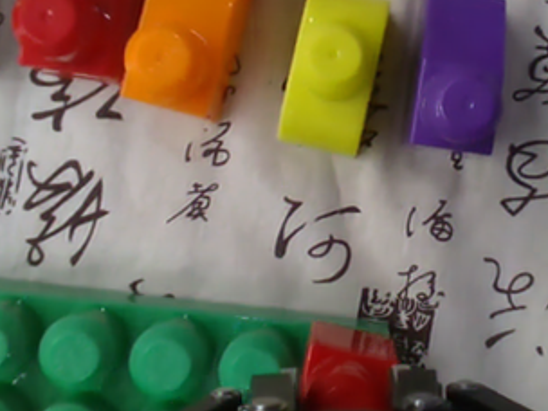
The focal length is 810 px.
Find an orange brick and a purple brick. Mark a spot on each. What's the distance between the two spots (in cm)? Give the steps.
Orange brick: at (186, 38), depth: about 27.5 cm
Purple brick: at (464, 33), depth: about 30.4 cm
Gap across the image: about 9.8 cm
Depth gap = 30.4 - 27.5 = 2.9 cm
Straight-line distance = sqrt(gap across the image^2 + depth gap^2) = sqrt(9.8^2 + 2.9^2) = 10.2 cm
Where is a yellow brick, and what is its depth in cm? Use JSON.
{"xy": [347, 15], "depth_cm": 29.2}
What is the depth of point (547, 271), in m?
0.331
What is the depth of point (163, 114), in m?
0.328
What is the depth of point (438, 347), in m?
0.327
